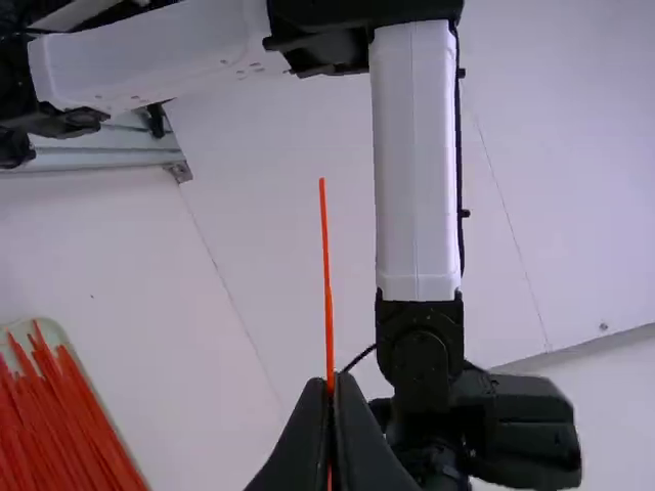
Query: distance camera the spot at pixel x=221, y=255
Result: 85.8 cm.
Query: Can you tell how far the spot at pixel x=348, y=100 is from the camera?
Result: 75.9 cm.
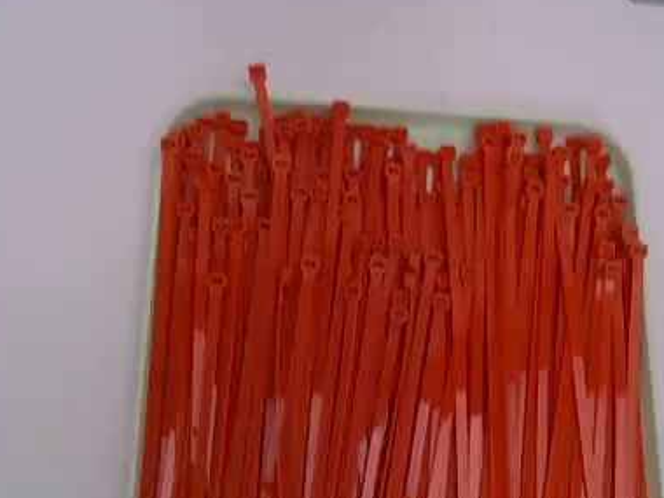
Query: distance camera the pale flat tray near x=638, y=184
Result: 40.2 cm.
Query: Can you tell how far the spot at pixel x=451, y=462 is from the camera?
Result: 32.8 cm.
